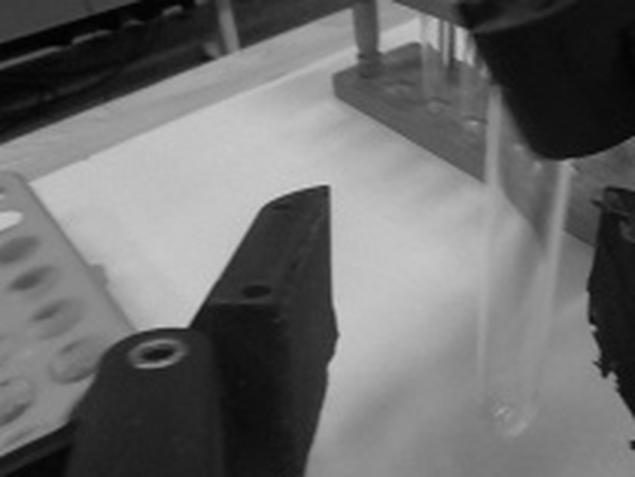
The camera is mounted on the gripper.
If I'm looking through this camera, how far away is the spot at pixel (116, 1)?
Around 170.7 cm.
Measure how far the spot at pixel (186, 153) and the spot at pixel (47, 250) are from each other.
Around 14.4 cm.
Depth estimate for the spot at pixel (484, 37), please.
Around 8.9 cm.
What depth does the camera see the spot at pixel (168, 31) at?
Around 216.9 cm.
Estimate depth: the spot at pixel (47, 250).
Around 25.1 cm.
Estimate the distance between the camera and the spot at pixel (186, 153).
Around 38.3 cm.
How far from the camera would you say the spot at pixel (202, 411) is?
Around 6.5 cm.
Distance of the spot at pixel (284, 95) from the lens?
Around 42.2 cm.
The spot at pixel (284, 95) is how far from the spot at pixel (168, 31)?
Around 189.2 cm.
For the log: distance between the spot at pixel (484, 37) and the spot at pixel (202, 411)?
Around 6.1 cm.
